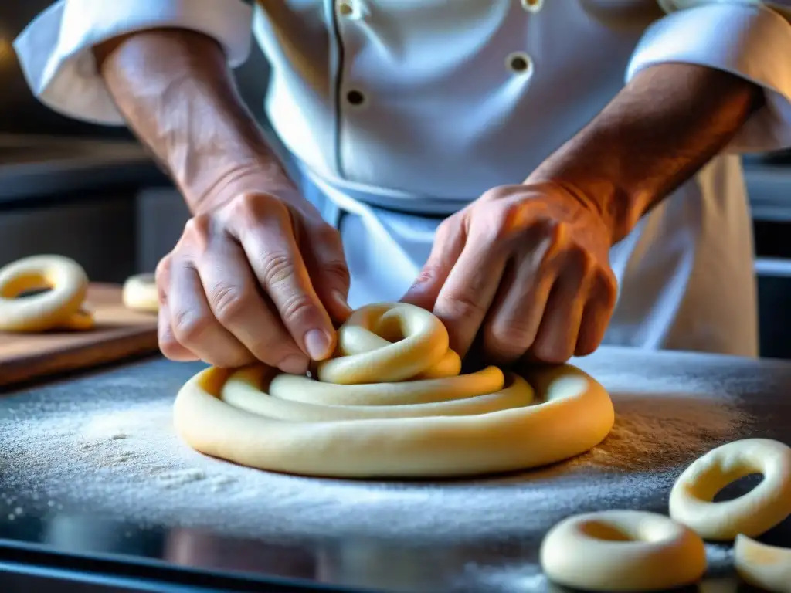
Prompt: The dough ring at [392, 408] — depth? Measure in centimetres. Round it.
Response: 85 centimetres.

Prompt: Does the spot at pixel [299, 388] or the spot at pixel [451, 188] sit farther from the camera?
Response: That's the spot at pixel [451, 188].

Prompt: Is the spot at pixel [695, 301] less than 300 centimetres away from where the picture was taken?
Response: yes

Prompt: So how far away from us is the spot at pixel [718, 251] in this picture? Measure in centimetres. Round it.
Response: It's 116 centimetres away.

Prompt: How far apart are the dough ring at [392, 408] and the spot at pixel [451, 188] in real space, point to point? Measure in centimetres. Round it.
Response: About 31 centimetres apart.

